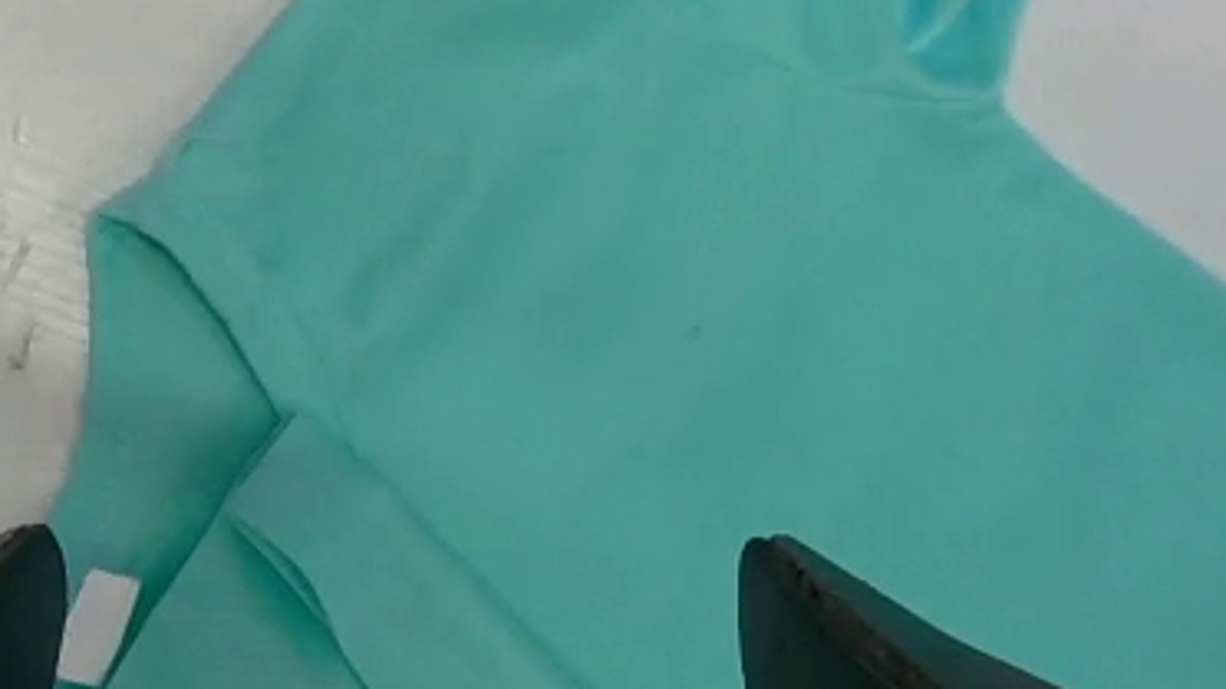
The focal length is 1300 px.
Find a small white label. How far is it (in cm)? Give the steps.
Pixel: (107, 598)
Endpoints: (78, 681), (113, 575)
Apparent size = sqrt((113 - 78)^2 + (681 - 575)^2) = 112 px
True size: about 2.5 cm
Distance = focal length * true size / apparent size = 1300 * 2.5 / 112 = 29.0 cm
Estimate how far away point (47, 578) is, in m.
0.144
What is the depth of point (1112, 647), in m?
0.433
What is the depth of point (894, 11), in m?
0.378
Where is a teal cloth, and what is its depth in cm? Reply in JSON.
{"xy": [621, 235], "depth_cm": 34.7}
